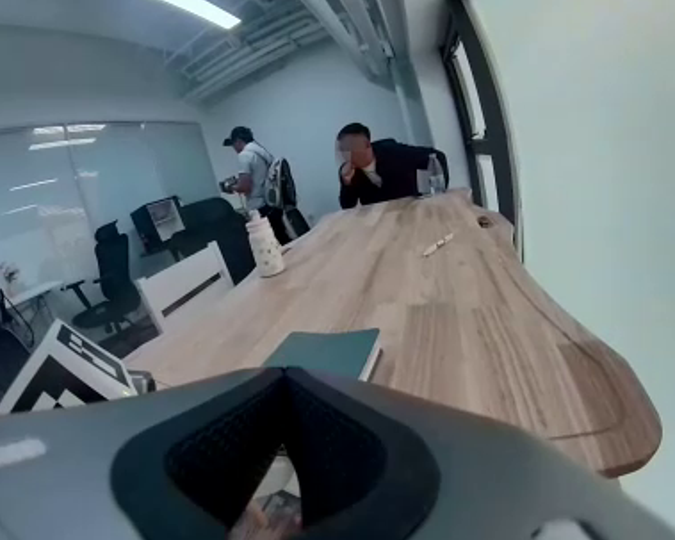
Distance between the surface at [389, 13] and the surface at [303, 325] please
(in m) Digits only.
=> 2.16
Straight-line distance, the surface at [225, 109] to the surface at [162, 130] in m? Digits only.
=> 1.04
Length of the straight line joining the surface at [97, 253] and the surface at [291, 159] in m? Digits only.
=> 2.71
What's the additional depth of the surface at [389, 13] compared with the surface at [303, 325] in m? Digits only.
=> 0.95
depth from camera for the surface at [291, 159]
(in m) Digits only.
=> 3.52
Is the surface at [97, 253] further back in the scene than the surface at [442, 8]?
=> yep
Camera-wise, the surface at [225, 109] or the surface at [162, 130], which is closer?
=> surface at [162, 130]
